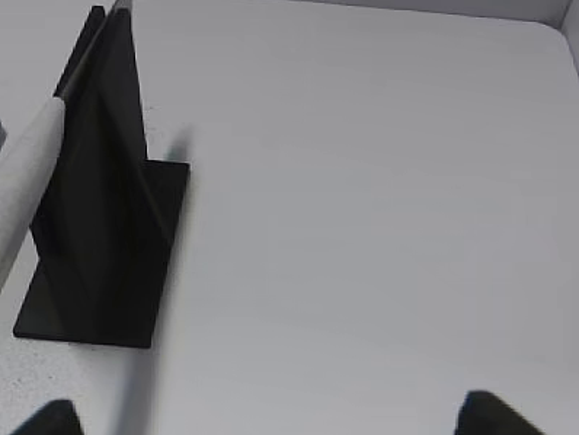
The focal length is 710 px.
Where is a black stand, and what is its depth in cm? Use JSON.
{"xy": [105, 226], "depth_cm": 40.0}
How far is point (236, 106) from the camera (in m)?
0.550
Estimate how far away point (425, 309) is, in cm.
44.3
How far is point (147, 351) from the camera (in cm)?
41.2
